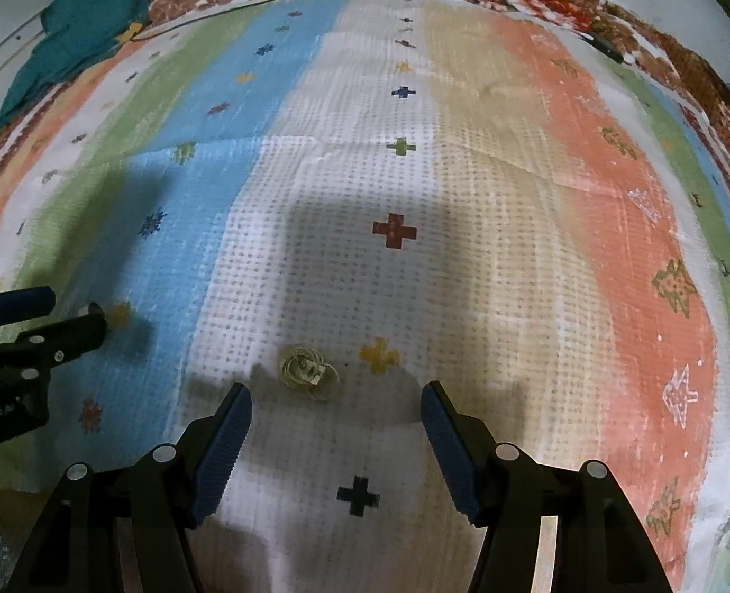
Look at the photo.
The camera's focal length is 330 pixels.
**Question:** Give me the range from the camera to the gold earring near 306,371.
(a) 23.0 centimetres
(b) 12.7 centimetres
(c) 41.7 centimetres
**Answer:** b

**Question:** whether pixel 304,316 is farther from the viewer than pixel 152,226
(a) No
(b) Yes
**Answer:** a

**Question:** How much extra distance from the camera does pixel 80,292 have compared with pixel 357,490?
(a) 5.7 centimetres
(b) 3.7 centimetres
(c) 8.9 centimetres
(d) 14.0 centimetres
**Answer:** b

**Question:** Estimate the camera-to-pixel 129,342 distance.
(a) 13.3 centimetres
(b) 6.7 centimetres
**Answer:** a

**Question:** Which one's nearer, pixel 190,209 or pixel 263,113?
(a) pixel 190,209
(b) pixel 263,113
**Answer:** a

